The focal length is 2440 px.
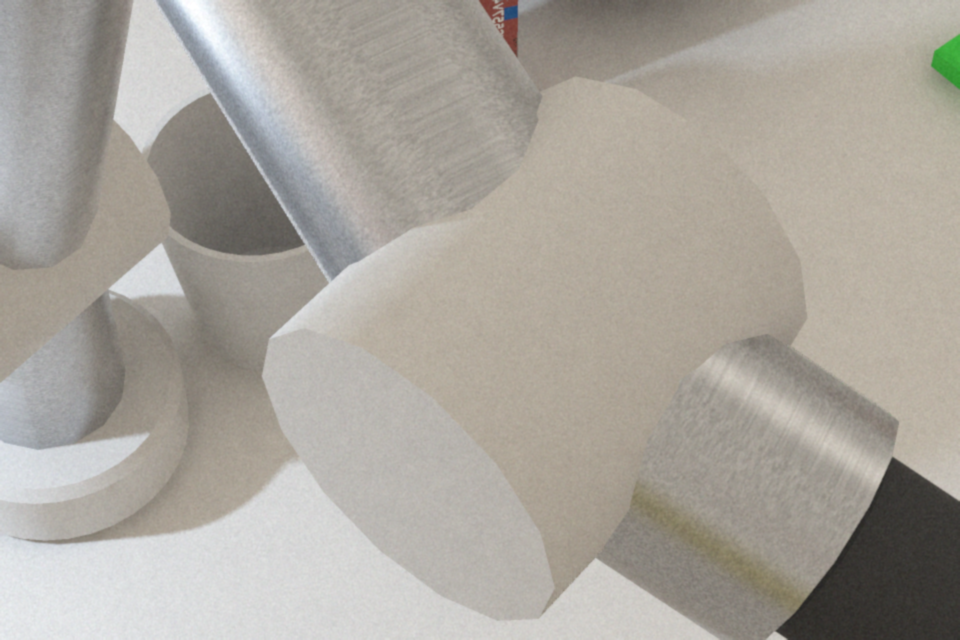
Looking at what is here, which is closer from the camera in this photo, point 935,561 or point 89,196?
point 935,561

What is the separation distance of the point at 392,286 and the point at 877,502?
0.11 meters

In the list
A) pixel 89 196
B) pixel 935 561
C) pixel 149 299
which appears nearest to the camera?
pixel 935 561

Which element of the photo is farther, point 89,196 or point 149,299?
point 149,299

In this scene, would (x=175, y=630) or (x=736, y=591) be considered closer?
(x=736, y=591)

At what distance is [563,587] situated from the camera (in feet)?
1.59

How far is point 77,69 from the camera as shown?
70.1 centimetres

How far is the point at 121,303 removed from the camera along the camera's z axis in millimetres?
952

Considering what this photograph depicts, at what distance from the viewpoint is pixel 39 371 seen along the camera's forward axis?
0.87 m

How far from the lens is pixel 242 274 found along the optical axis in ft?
2.96

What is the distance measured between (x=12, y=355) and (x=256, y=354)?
154 mm

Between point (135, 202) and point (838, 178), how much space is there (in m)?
0.33

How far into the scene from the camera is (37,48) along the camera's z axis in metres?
0.68

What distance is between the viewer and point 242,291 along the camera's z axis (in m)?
0.92

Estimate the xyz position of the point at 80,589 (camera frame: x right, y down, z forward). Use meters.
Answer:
(-0.150, 0.101, 0.919)

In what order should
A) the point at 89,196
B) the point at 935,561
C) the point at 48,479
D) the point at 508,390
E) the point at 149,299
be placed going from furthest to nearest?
the point at 149,299
the point at 48,479
the point at 89,196
the point at 935,561
the point at 508,390

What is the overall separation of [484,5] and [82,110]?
29.5 centimetres

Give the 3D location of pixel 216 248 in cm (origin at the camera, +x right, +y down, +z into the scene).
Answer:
(-10.7, -2.9, 99.2)

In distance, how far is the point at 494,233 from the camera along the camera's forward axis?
0.48 meters

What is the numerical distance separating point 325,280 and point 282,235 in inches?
3.24

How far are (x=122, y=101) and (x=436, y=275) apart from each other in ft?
2.00

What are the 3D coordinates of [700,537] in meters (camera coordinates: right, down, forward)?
(0.044, 0.043, 0.484)

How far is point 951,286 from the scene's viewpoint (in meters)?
1.00
